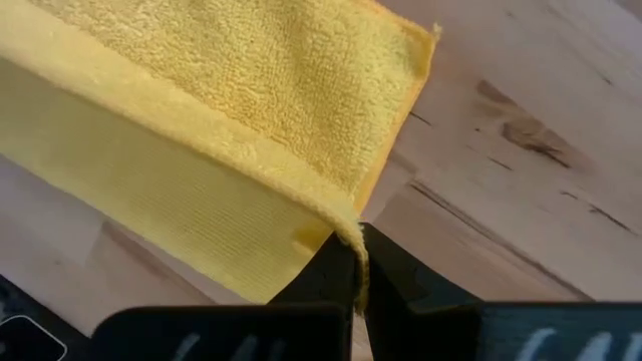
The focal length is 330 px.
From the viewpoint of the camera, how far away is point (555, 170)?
0.437 ft

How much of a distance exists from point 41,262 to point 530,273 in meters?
0.277

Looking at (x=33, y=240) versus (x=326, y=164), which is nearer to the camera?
(x=326, y=164)

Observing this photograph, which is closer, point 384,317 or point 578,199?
point 384,317

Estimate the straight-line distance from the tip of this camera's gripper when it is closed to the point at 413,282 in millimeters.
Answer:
44

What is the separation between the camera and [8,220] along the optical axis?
19.6cm

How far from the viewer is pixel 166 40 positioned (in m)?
0.134

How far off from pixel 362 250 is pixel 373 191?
0.065m

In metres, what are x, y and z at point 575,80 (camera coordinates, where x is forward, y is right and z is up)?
(0.122, 0.094, 0.039)

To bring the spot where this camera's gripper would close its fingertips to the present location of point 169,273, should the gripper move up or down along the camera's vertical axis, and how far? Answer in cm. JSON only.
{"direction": "down", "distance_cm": 3.3}

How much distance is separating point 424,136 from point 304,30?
0.065 m

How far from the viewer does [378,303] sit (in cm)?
7.7

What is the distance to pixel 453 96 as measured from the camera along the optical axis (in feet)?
0.432

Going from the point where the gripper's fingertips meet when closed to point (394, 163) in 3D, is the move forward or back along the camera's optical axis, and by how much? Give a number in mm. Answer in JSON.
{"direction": "forward", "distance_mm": 35}

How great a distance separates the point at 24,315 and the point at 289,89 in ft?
0.758

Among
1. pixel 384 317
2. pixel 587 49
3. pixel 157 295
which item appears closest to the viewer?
pixel 384 317

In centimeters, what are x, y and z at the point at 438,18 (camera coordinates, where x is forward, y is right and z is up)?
(12.5, 4.3, 6.3)

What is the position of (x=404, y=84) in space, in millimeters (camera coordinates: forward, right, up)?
(129, 31, 39)

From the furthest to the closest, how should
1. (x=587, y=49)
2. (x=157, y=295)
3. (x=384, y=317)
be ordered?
(x=157, y=295) > (x=587, y=49) > (x=384, y=317)

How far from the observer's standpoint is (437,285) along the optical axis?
0.065m

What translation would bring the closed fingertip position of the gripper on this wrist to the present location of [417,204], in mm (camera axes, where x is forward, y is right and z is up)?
(38, 31, 9)

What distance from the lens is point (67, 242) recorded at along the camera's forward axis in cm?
19.3

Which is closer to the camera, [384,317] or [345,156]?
[384,317]

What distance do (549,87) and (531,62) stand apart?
0.040ft

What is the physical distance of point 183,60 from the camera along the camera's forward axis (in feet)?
0.441

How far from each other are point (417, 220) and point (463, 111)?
5.1 cm

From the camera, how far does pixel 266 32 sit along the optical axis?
0.129m
